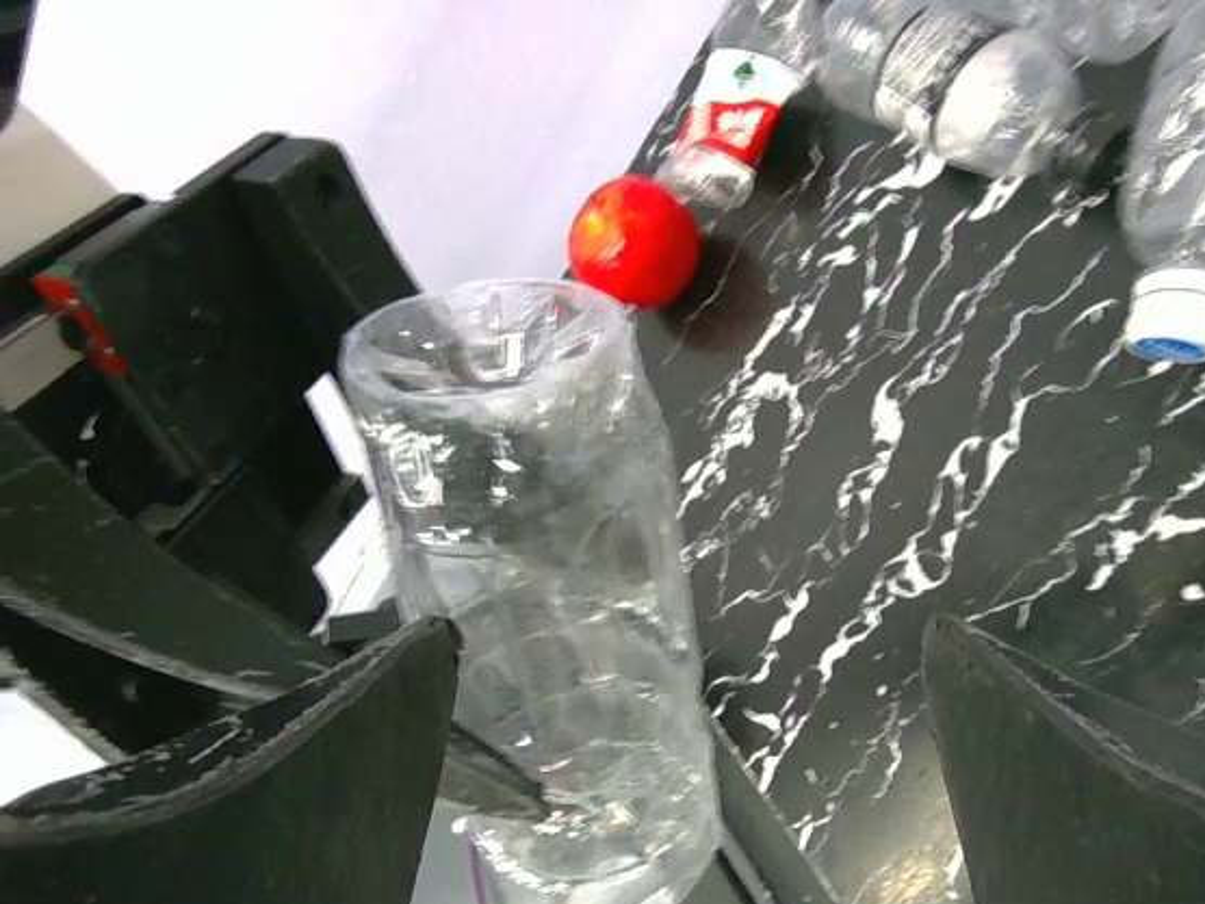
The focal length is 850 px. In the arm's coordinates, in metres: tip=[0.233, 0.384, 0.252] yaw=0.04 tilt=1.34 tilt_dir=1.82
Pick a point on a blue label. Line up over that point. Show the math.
Blue label: pixel (1182, 352)
Spot straight below the gripper: (1126, 755)
Offset right in the picture ≈ 0.055 m
Offset up in the picture ≈ 0.130 m
Picture right, in the arm's axes = (cos(yaw), sin(yaw)) = (cos(0.04), sin(0.04)) = (0.999, 0.040)
Picture up, in the arm's axes = (-sin(yaw), cos(yaw)) = (-0.040, 0.999)
Move = offset right · picture right + offset up · picture up = 0.055 · (0.999, 0.040) + 0.130 · (-0.040, 0.999) = (0.050, 0.132) m
Goal = tip + move = (0.233, 0.384) + (0.050, 0.132) = (0.283, 0.516) m
Length of the move = √(0.050² + 0.132²) = 0.141 m
Already lined up (within 0.02 m)? 0.141 ≥ 0.02, so no
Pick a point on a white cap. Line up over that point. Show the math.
White cap: pixel (1182, 304)
Spot straight below the gripper: (1126, 755)
Offset right in the picture ≈ 0.062 m
Offset up in the picture ≈ 0.140 m
Picture right, in the arm's axes = (cos(yaw), sin(yaw)) = (cos(0.04), sin(0.04)) = (0.999, 0.040)
Picture up, in the arm's axes = (-sin(yaw), cos(yaw)) = (-0.040, 0.999)
Move = offset right · picture right + offset up · picture up = 0.062 · (0.999, 0.040) + 0.140 · (-0.040, 0.999) = (0.056, 0.142) m
Goal = tip + move = (0.233, 0.384) + (0.056, 0.142) = (0.289, 0.526) m
Length of the move = √(0.056² + 0.142²) = 0.153 m
Already lined up (within 0.02 m)? 0.153 ≥ 0.02, so no
